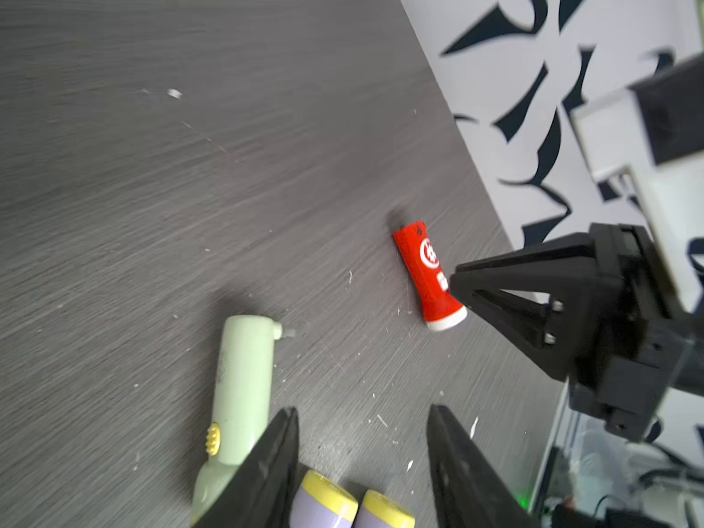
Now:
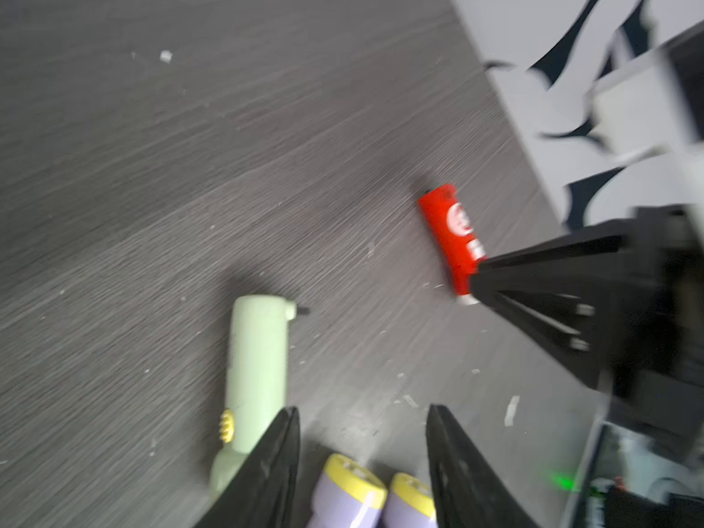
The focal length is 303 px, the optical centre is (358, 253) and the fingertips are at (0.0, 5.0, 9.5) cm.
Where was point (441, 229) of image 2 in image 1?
[413, 260]
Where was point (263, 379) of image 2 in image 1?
[250, 394]
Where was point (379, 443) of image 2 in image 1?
[352, 461]
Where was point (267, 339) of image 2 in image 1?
[255, 356]
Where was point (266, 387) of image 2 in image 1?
[253, 402]
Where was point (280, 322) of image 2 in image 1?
[268, 341]
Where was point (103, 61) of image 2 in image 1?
[117, 95]
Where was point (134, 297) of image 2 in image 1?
[129, 313]
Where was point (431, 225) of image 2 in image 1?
[404, 257]
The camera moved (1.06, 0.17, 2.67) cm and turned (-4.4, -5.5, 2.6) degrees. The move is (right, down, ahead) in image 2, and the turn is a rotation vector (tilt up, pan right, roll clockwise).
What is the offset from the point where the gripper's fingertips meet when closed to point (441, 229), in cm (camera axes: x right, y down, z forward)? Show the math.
Match in image 1: (413, 260)
Lens distortion: small
With the camera's turn undone = (413, 260) rotated by (4.4, 5.5, -2.6) degrees = (444, 233)
Disparity in y = 233 - 229 = 4 px, too small to triangulate
Depth by eye ≈ 30.8 cm
Right of the camera = (x - centre x) × depth / focal length = (441 - 358) × 30.8 / 303 = 8.4 cm
Down from the camera = (y - centre y) × depth / focal length = (229 - 253) × 30.8 / 303 = -2.4 cm
Offset = (right, down, depth) - fingertips = (8.4, -2.4, 30.8) - (0.0, 5.0, 9.5) = (8.4, -7.4, 21.3) cm
Would the fingertips close on that exact spot? no
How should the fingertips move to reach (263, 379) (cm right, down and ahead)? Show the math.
Match in image 1: (250, 394)
Lens distortion: small
With the camera's turn undone = (250, 394) rotated by (4.4, 5.5, -2.6) degrees = (290, 367)
Disparity in x = 290 - 263 = 27 px
Pixels from centre = 290 - 358 = -68 px
Depth = (focal length × move right - pixels from centre × move ahead) / disparity = (303 × 1.06 - (-68) × 2.67) / 27 = (321.18 - (-181.56)) / 27 = 502.74 / 27 = 18.6 cm
Right of the camera ≈ -5.8 cm
Down from the camera ≈ 7.3 cm
Offset = (right, down, depth) - fingertips = (-5.8, 7.3, 18.6) - (0.0, 5.0, 9.5) = (-5.8, 2.3, 9.1) cm
Would the fingertips close on that exact spot? no
